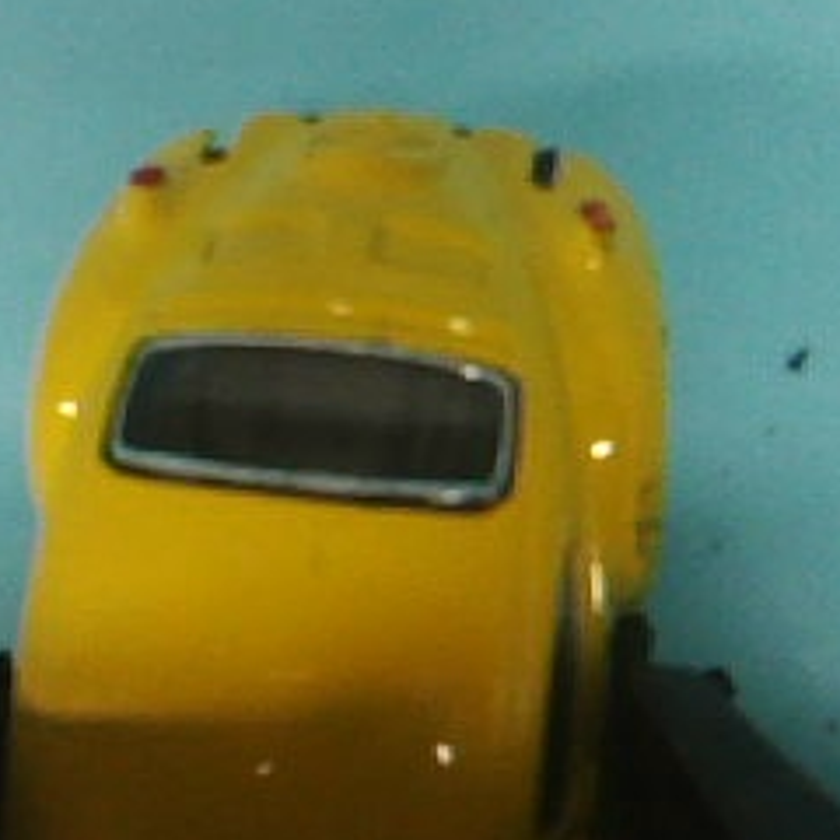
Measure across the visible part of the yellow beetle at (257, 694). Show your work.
Physical size: about 3.8 cm
Edge pixels: (14, 679), (597, 717)
Size in pixels = sqrt((597 - 14)^2 + (717 - 679)^2) = 584 px
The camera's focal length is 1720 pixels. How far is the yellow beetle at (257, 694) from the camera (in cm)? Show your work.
Depth = focal length * physical size / size in pixels = 1720 * 3.8 / 584 = 11.2 cm
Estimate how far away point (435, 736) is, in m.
0.104
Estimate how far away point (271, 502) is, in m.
0.108
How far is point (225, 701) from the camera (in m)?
0.105
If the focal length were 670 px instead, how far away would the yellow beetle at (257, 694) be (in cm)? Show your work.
Depth = focal length * physical size / size in pixels = 670 * 3.8 / 584 = 4.4 cm
